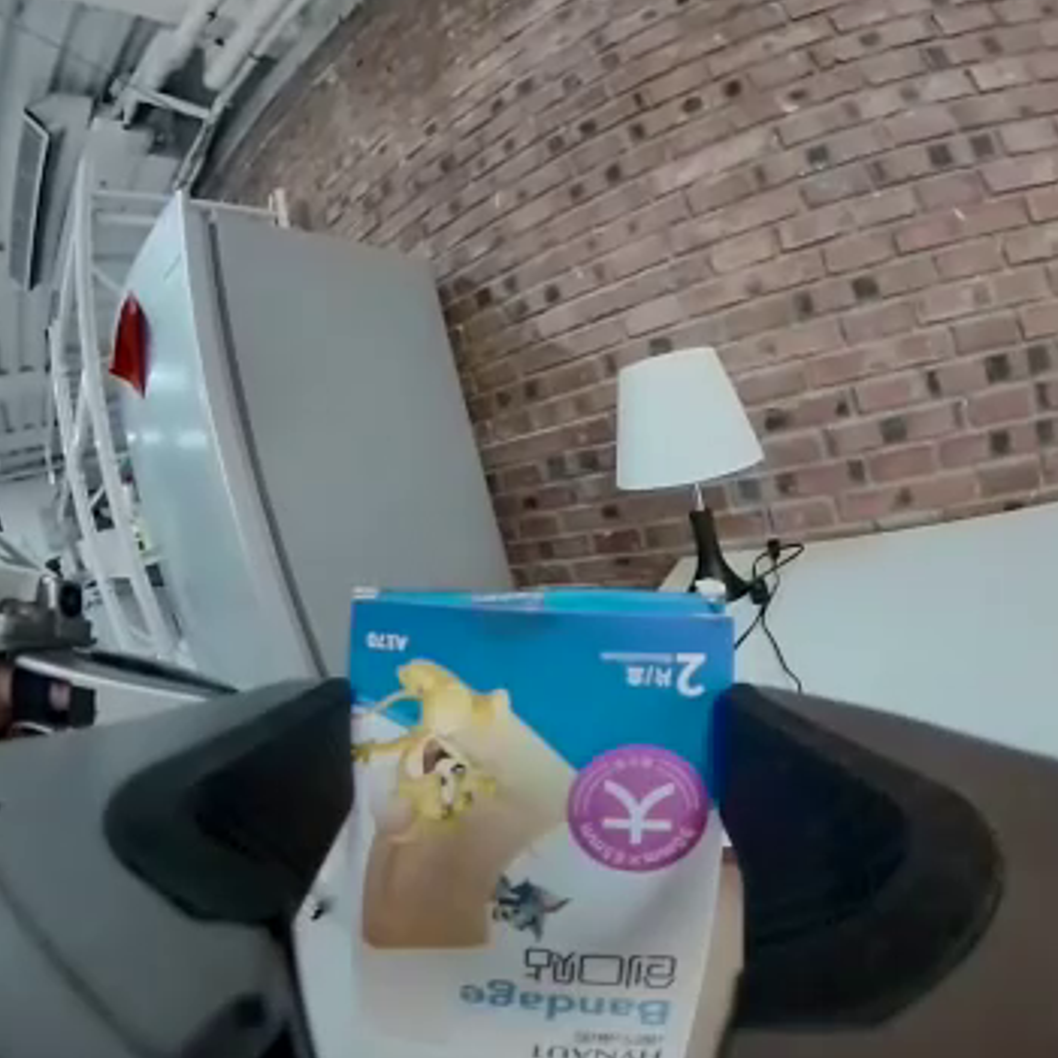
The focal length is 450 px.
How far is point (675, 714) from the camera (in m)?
0.080
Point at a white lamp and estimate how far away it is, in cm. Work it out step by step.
Location: (681, 415)
Opposite edges: (618, 474), (736, 474)
Size in the image = 736 - 618 = 118 px
Physical size ~ 16.0 cm
Depth = focal length * physical size / size in the image = 450 * 16.0 / 118 = 61.0 cm
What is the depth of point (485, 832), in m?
0.075
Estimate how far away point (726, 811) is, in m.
0.072
